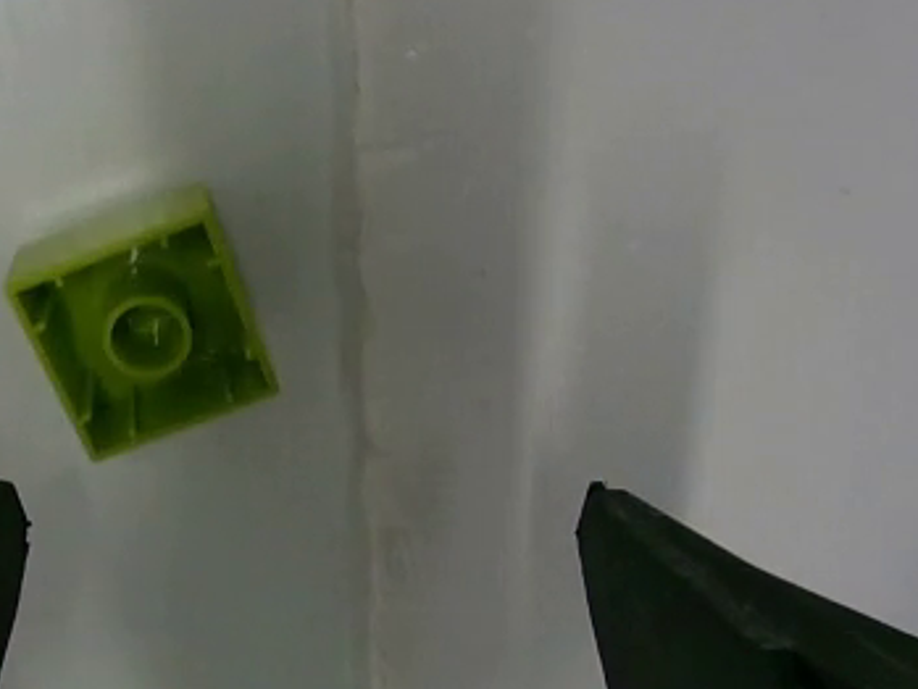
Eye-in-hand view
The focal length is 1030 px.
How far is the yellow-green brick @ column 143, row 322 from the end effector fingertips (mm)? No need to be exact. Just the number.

36

